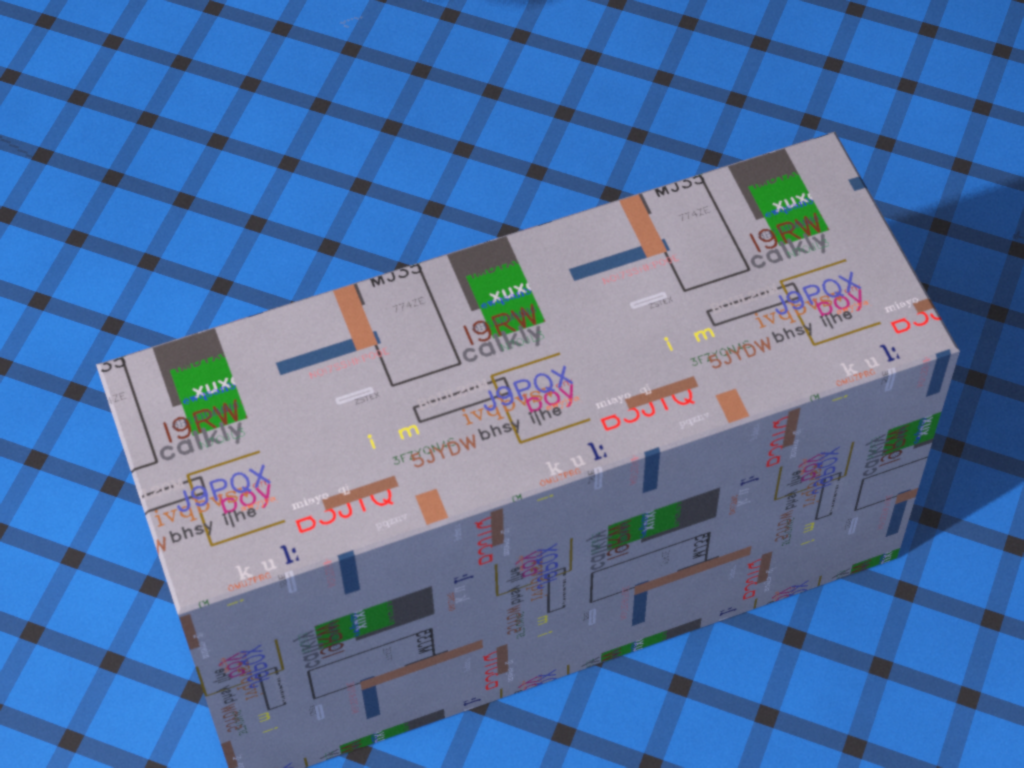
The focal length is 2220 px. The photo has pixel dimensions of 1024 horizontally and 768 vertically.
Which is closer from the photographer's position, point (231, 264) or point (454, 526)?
point (454, 526)

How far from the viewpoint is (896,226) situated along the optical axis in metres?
0.575

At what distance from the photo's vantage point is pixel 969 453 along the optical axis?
1.773ft

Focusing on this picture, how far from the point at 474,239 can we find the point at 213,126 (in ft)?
0.261

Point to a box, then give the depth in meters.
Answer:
(534,451), 0.434 meters

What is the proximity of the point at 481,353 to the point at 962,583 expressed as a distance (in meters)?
0.146

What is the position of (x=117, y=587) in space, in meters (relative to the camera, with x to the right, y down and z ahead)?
(-0.093, 0.048, 0.524)

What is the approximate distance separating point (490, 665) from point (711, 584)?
0.174ft

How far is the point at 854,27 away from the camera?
2.001 feet

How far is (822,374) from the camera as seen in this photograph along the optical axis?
0.442 m

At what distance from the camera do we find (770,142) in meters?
0.590

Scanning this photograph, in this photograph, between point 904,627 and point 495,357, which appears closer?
point 495,357

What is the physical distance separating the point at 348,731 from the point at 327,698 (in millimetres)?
21

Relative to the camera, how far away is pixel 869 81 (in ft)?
1.969

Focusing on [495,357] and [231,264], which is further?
[231,264]

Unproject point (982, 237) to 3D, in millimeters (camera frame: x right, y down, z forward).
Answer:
(121, -38, 573)

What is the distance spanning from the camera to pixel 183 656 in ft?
1.690

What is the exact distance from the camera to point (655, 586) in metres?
0.487
